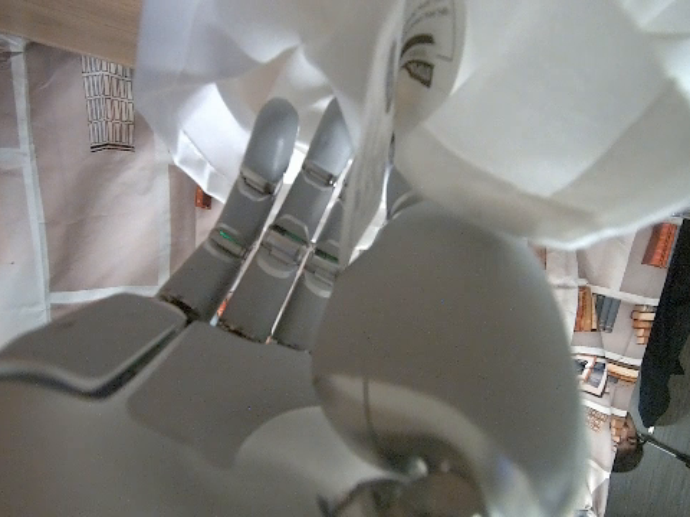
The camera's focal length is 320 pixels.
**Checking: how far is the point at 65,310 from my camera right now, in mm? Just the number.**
483

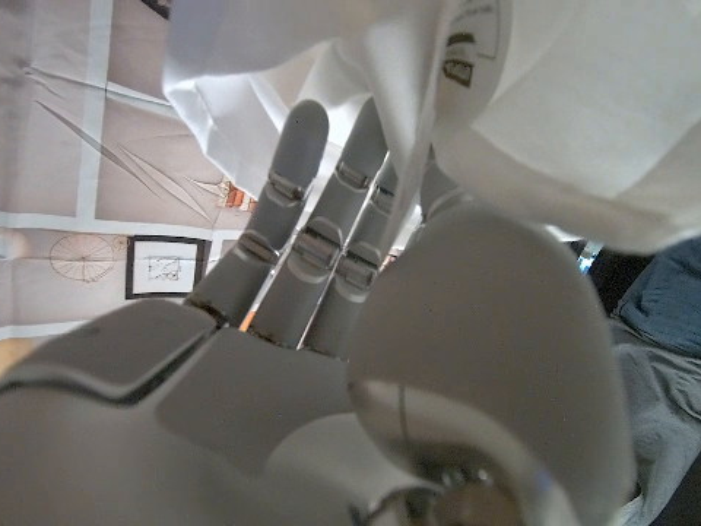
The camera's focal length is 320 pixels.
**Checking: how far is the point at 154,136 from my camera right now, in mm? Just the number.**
436

